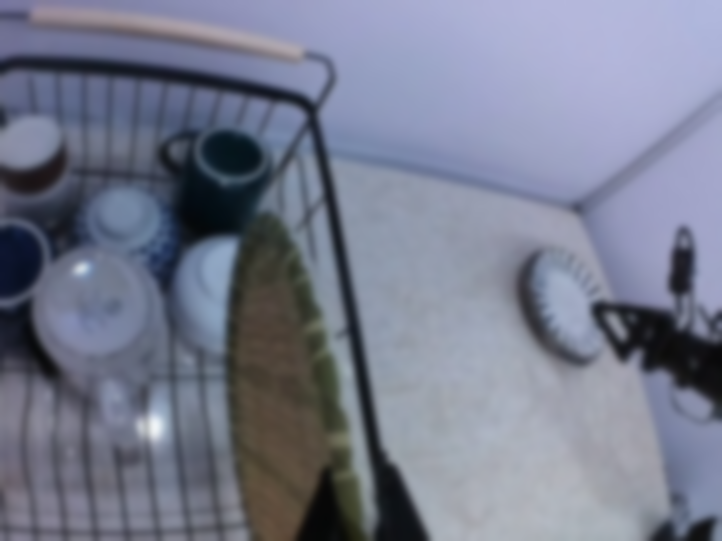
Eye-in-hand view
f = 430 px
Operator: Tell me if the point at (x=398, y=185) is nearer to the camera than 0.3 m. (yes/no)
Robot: No
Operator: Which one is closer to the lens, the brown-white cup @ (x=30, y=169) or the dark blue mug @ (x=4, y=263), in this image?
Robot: dark blue mug
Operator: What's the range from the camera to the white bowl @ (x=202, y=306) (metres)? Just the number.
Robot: 0.332
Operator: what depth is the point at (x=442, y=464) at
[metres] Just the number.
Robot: 0.440
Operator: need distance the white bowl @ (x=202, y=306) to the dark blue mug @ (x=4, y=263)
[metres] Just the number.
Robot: 0.165
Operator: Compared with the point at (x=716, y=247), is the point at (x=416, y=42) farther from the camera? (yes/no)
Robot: No
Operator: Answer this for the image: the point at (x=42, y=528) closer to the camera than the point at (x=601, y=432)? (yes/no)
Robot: Yes
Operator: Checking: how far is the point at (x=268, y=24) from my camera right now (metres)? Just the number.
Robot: 0.400
